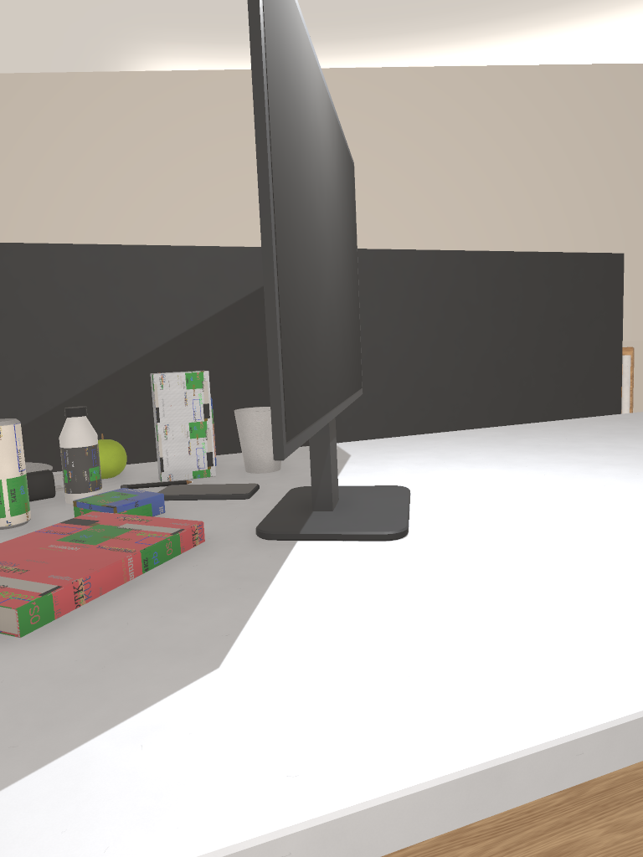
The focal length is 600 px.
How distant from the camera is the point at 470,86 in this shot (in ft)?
11.486

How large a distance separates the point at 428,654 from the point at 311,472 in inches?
13.64

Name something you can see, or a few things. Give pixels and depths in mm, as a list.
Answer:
- bottle (79, 456): 850 mm
- monitor (310, 284): 545 mm

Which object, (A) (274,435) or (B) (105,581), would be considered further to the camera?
(B) (105,581)

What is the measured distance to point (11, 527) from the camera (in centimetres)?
74.3

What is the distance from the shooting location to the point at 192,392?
3.212 feet

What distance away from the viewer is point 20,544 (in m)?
0.600

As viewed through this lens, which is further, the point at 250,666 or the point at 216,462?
the point at 216,462

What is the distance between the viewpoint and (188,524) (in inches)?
25.35

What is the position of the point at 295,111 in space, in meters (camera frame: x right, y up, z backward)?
(-0.021, 0.264, -0.499)

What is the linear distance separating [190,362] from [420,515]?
784 millimetres

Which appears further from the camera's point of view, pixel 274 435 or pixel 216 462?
pixel 216 462

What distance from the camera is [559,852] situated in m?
1.042

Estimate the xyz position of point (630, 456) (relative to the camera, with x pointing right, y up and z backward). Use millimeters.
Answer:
(527, -48, -1017)

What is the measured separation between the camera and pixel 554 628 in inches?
16.54

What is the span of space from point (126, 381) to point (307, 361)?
2.860 feet

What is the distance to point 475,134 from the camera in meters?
3.536

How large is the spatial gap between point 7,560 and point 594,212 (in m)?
3.931
